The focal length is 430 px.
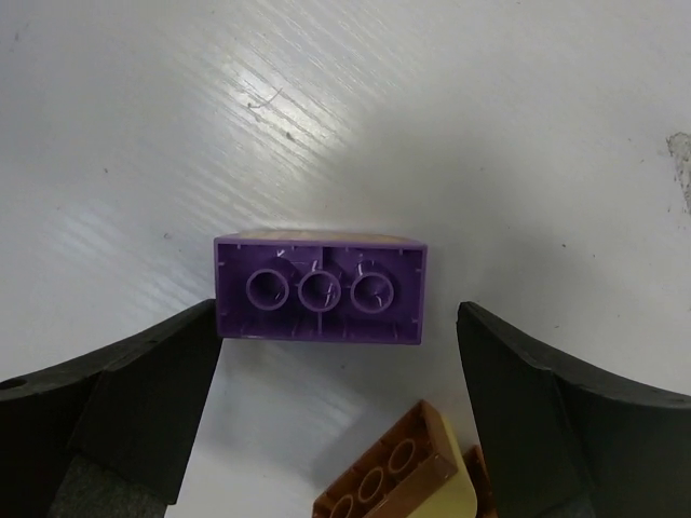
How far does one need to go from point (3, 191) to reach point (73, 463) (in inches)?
4.64

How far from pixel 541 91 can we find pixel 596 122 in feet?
0.070

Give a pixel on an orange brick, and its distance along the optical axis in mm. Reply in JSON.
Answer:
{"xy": [394, 476], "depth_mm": 144}

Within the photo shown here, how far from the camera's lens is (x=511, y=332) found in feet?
0.360

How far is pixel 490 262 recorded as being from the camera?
148 millimetres

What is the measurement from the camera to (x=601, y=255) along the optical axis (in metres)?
0.147

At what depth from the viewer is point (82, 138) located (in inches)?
5.51

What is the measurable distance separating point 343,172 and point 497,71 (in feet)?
0.193

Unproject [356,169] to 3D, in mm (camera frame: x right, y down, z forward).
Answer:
(1, -29, 142)

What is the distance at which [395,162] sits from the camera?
14.1 centimetres

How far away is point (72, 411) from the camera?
0.233 ft

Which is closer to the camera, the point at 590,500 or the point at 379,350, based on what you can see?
the point at 590,500

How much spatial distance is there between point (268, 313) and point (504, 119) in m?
0.098

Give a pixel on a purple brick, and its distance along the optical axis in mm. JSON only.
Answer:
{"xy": [321, 289], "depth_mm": 130}

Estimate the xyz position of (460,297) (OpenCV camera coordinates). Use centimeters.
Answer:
(3.7, 1.5, 15.0)

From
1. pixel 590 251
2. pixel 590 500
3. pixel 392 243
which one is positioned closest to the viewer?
pixel 590 500

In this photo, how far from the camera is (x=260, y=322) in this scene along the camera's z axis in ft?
0.429

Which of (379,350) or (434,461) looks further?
(379,350)

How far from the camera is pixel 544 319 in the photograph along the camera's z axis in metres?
0.152
